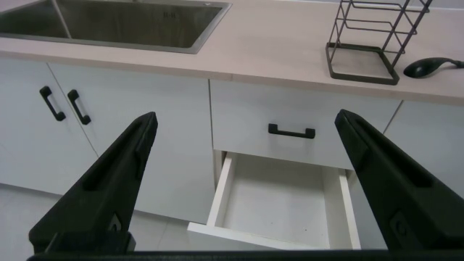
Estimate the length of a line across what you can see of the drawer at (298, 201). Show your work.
True span ~ 33.6 cm
Edges: (213, 201), (350, 201)
Span in pixels = 350 - 213 = 137 px
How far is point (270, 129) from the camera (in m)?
0.53
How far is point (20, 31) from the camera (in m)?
0.77
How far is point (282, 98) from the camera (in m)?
0.49
